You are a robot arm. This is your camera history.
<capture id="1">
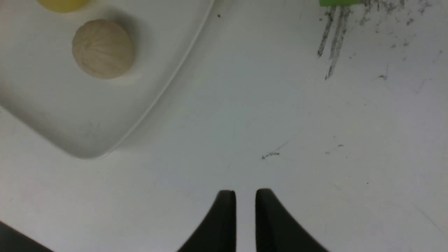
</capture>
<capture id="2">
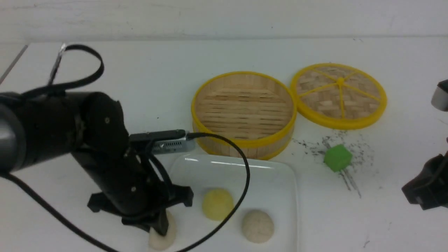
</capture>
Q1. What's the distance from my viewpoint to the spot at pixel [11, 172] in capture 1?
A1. Along the camera's viewing axis, the spot at pixel [11, 172] in capture 1 is 0.322 m out.

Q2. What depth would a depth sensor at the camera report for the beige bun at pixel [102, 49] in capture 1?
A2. The beige bun at pixel [102, 49] in capture 1 is at a depth of 0.272 m.

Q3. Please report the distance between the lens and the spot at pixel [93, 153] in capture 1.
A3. From where the picture was taken, the spot at pixel [93, 153] in capture 1 is about 0.310 m away.

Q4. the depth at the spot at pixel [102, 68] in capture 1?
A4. Along the camera's viewing axis, the spot at pixel [102, 68] in capture 1 is 0.278 m out.

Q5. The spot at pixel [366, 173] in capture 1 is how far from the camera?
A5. Along the camera's viewing axis, the spot at pixel [366, 173] in capture 1 is 0.285 m out.

